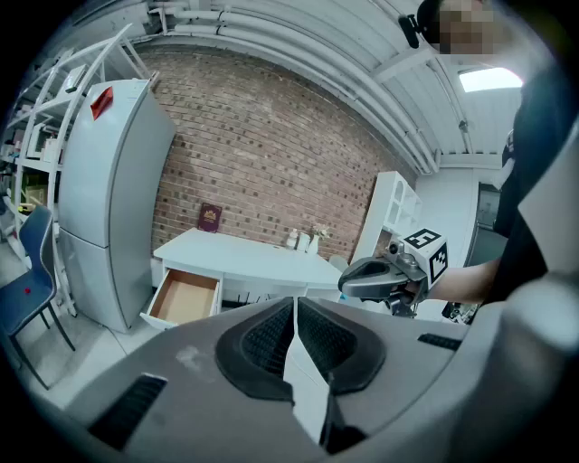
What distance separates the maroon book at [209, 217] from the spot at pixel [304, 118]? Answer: around 1.26 m
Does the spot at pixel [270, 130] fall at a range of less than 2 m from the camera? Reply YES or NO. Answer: YES
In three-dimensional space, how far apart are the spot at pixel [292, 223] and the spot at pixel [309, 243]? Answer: around 0.26 m
